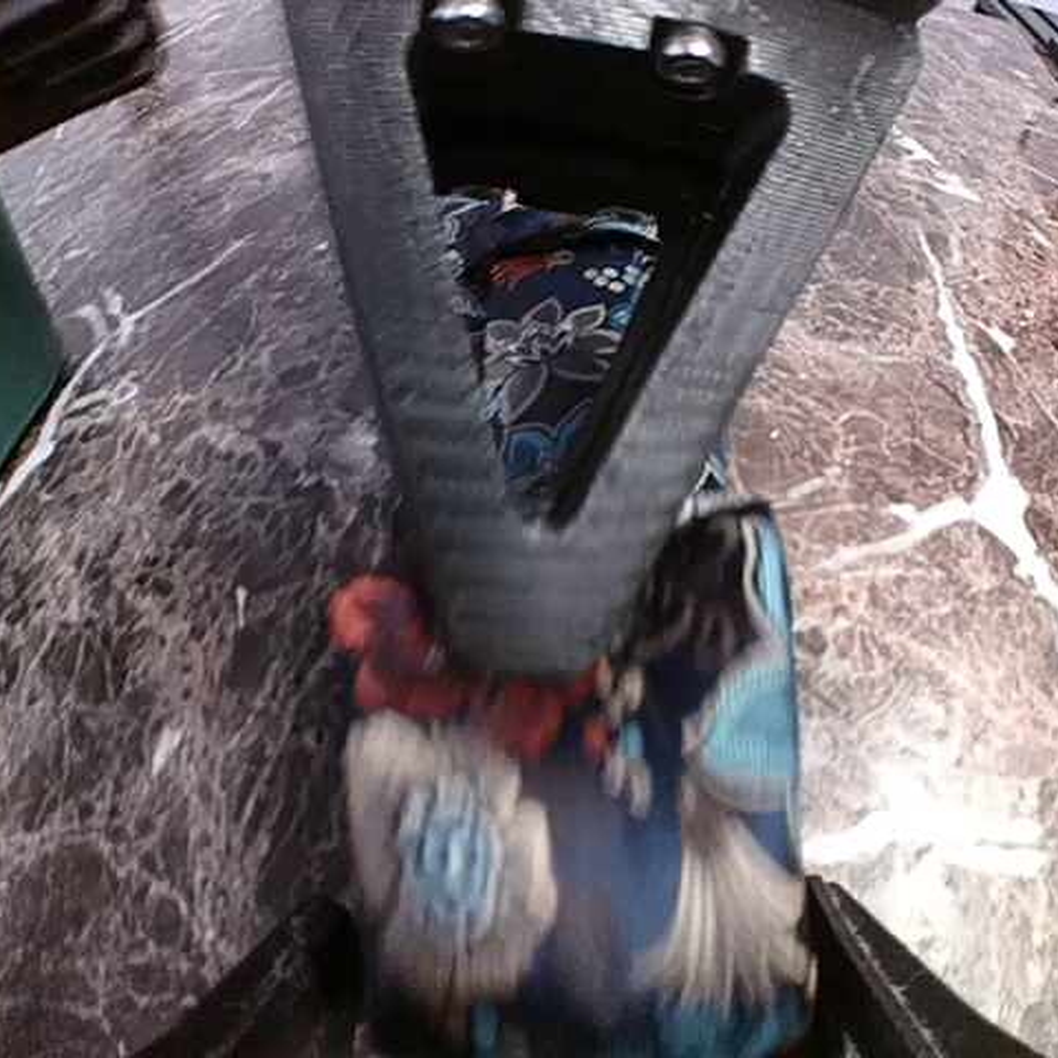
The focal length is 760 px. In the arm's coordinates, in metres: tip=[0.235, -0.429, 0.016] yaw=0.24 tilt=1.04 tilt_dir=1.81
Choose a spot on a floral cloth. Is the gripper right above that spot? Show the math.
Floral cloth: pixel (578, 871)
Going straight down, the gripper lands at: (574, 932)
Gap right in the picture ~ 0.001 m
Gap up in the picture ~ 0.002 m
Picture right, in the arm's axes = (cos(yaw), sin(yaw)) = (cos(0.24), sin(0.24)) = (0.971, 0.238)
Picture up, in the arm's axes = (-sin(yaw), cos(yaw)) = (-0.238, 0.971)
Move = gap right * picture right + gap up * picture up = 0.001 * (0.971, 0.238) + 0.002 * (-0.238, 0.971) = (0.000, 0.002) m
New position = tip + move = (0.235, -0.429) + (0.000, 0.002) = (0.235, -0.427) m
Length of the move = sqrt(0.000**2 + 0.002**2) = 0.002 m
Lined up (within 0.02 m)? 0.002 < 0.02, so yes
